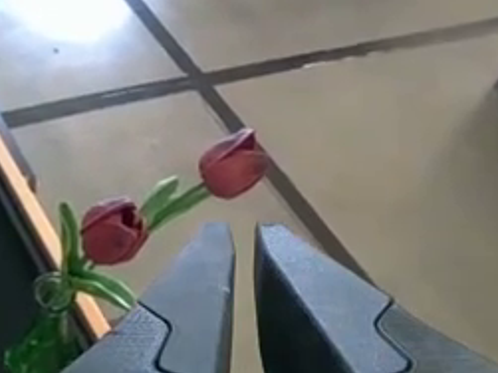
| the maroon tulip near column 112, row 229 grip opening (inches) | 1.3 |
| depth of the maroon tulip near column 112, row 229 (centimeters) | 33.4 |
